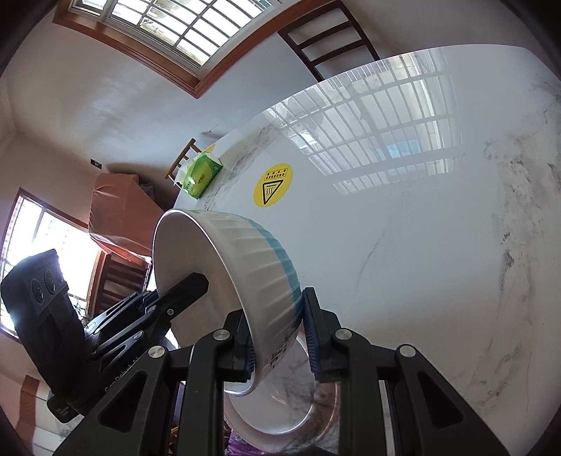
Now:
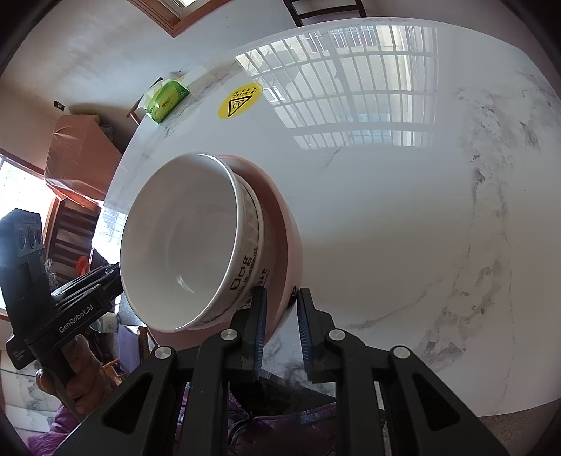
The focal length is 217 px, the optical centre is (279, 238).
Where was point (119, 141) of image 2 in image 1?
[162, 199]
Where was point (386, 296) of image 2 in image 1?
hidden
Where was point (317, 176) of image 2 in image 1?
[353, 282]
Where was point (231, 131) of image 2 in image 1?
[269, 222]
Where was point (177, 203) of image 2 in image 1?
hidden
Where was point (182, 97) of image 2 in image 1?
[216, 171]
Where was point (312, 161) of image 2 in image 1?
[349, 265]
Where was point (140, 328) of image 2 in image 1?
hidden
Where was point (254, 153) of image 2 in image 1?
[293, 251]
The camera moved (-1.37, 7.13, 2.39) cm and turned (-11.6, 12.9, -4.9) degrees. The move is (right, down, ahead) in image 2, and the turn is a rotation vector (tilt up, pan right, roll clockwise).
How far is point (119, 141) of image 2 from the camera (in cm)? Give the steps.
In image 1: (162, 199)
Lens distortion: too large to triangulate
Estimated depth ≈ 182.7 cm
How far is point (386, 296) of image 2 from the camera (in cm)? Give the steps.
In image 1: hidden, so can't triangulate
Estimated depth ≈ 16.3 cm
